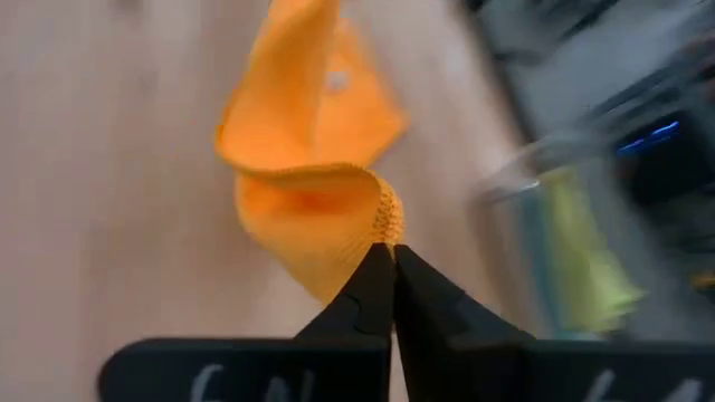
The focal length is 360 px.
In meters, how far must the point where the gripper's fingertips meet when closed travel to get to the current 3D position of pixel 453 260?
0.287

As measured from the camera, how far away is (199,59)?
0.330m

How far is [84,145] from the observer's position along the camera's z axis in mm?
258

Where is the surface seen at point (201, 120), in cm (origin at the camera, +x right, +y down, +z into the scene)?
(-13.3, -6.9, 30.8)

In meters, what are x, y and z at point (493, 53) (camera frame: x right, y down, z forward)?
(0.215, -0.238, 0.584)

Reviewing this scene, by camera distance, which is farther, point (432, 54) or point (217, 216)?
point (432, 54)

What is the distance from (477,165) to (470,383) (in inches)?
17.30

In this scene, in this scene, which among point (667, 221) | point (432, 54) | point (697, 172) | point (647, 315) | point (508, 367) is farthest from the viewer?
point (667, 221)

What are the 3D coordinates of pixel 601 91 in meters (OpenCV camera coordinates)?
(2.050, -0.933, 3.062)

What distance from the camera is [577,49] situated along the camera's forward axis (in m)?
3.217

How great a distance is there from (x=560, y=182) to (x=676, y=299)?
2.739 meters

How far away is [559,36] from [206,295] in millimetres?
3784

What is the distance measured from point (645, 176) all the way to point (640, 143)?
0.239 m

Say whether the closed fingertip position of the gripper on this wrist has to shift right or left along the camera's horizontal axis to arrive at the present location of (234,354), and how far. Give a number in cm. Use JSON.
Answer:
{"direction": "left", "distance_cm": 2.3}

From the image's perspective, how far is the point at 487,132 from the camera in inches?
19.65

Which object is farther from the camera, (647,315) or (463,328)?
(647,315)

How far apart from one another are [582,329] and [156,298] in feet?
1.167

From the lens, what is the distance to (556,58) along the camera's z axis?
2974mm

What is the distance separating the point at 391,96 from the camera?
17.14 inches

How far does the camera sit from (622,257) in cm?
220.0

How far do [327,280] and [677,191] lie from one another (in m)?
3.146

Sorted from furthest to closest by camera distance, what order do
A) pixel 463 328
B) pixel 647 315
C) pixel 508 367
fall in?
pixel 647 315 → pixel 463 328 → pixel 508 367

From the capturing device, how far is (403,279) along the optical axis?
8.5cm

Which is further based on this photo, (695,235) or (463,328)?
(695,235)

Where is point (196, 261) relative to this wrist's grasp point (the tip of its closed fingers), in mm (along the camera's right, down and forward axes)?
(-128, 25, 154)

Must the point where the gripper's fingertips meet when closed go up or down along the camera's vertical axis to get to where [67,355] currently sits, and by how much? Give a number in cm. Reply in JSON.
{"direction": "down", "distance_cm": 7.2}

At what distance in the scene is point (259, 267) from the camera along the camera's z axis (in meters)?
0.283
